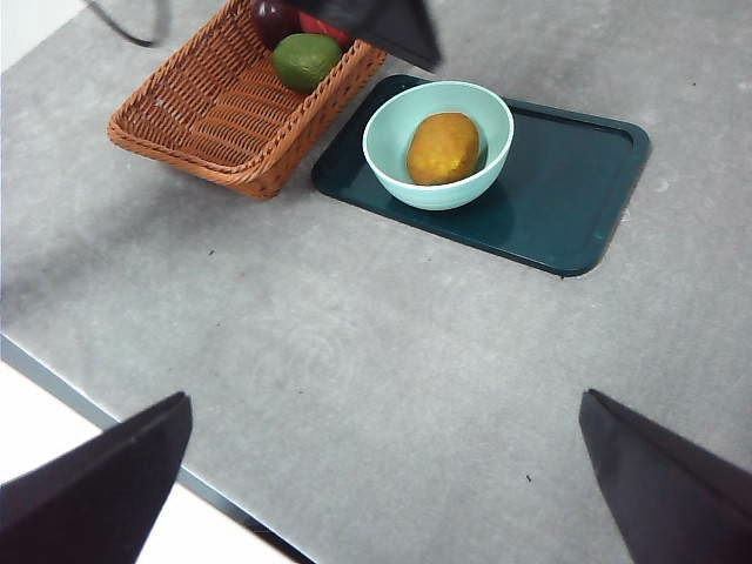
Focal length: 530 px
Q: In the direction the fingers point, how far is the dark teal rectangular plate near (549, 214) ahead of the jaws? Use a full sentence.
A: In the pointing direction, the distance still to close between the jaws and the dark teal rectangular plate is 12.3 inches.
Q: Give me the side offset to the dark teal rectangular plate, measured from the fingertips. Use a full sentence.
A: The arm's lateral step to align the jaws with the dark teal rectangular plate is 5.2 inches to the right.
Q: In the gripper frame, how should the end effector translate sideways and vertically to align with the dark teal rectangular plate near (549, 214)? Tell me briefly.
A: Shift 5.2 inches to the right and 1.3 inches down.
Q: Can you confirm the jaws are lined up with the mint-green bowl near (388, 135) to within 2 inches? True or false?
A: True
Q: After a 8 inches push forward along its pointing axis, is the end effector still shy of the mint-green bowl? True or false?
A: True
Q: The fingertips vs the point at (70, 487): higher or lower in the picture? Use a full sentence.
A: The fingertips are higher in the picture.
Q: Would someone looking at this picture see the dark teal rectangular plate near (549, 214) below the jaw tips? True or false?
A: False.
